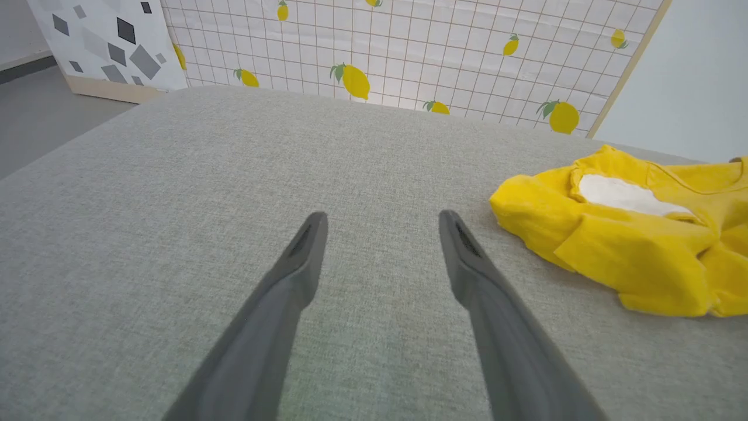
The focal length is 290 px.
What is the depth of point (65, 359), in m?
0.112
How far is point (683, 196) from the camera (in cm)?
20.6
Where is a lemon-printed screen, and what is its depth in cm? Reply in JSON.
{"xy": [409, 52], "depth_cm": 74.0}
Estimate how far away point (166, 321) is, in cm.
12.7
